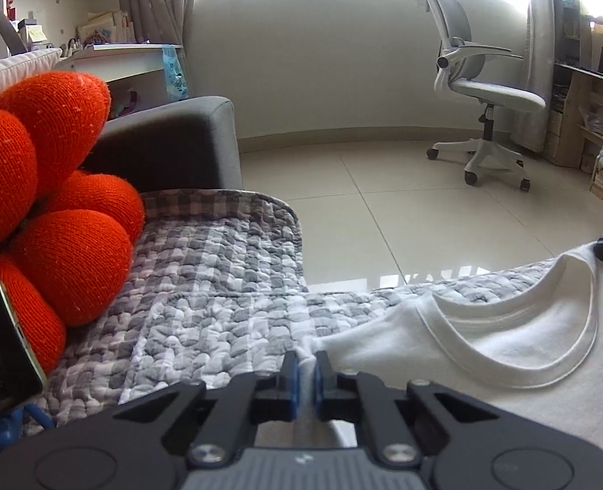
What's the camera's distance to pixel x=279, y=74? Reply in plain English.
From where the picture was taken, pixel x=279, y=74 is about 1.70 m away.
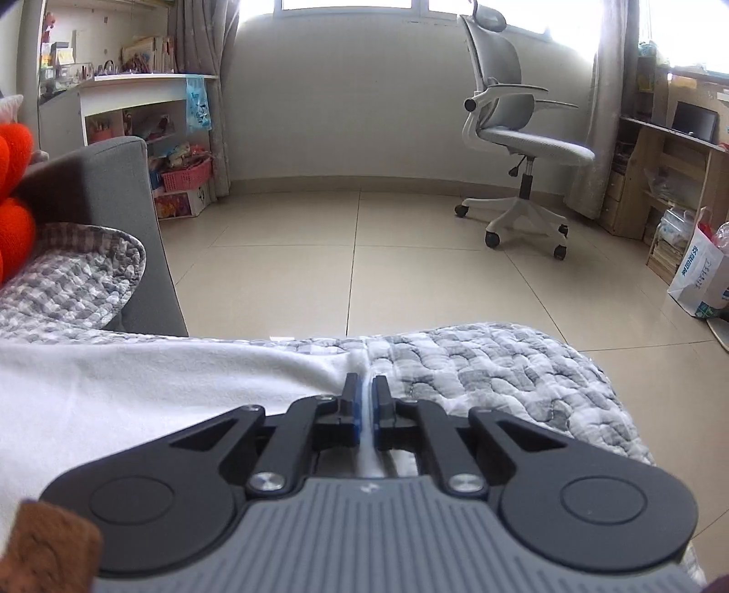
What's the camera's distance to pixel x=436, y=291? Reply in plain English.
From where the picture was taken, pixel x=436, y=291 is about 1.03 m away.
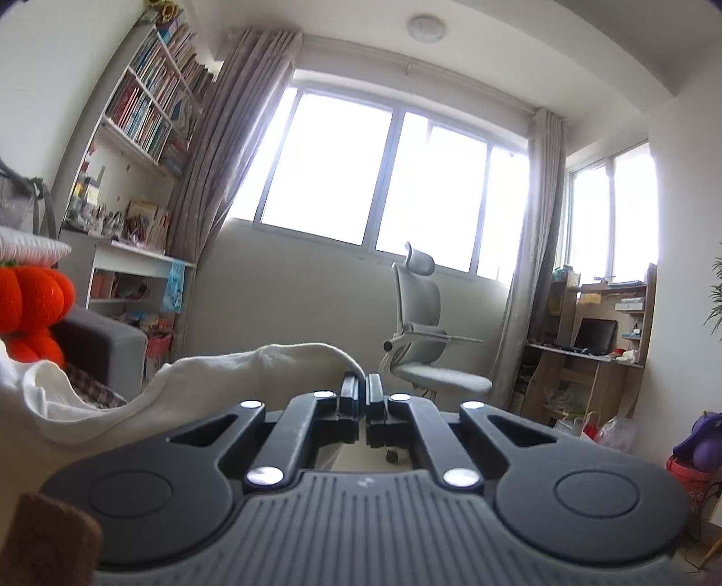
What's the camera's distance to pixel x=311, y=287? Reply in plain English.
From where the picture was taken, pixel x=311, y=287 is about 2.34 m away.
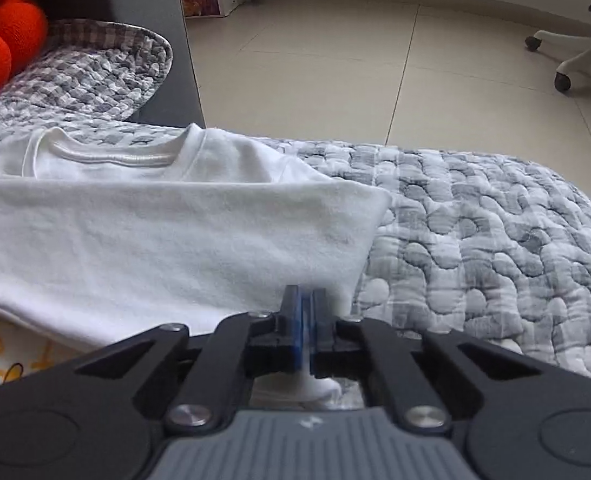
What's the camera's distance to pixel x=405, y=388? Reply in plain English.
From where the picture was taken, pixel x=405, y=388 is about 0.07 m away.
